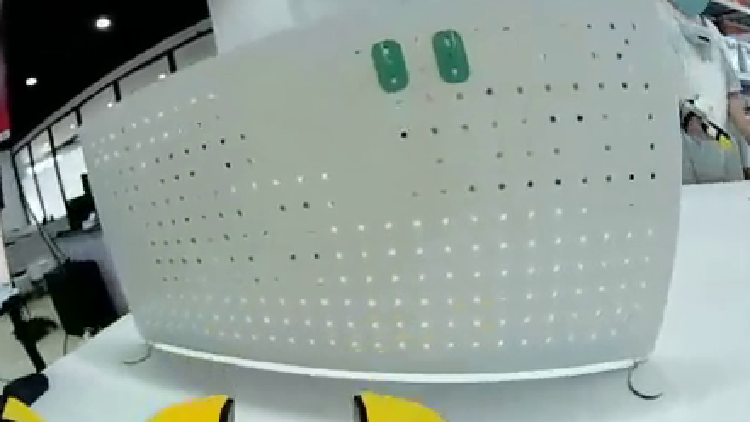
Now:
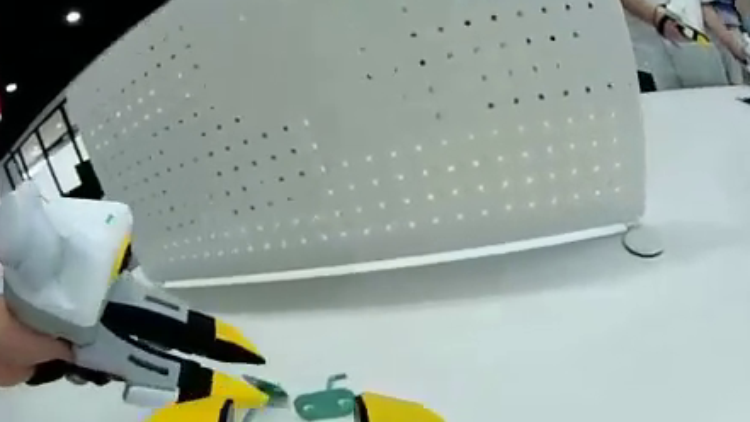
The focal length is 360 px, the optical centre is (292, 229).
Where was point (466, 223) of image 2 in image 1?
[480, 351]
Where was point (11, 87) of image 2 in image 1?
[30, 81]
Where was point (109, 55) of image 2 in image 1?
[130, 101]
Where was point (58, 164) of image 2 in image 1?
[65, 166]
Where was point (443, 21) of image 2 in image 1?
[502, 146]
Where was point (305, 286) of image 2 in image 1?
[305, 385]
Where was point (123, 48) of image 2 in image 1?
[146, 98]
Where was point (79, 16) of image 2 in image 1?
[108, 22]
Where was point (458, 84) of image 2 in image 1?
[503, 217]
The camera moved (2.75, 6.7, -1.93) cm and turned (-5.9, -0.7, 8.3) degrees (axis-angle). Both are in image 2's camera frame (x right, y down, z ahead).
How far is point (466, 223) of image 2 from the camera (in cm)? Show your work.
In image 1: (480, 351)
Lens distortion: too large to triangulate
Depth ~ 33.6 cm
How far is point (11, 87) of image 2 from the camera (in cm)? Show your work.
In image 1: (30, 81)
Lens distortion: too large to triangulate
Depth ~ 333.2 cm
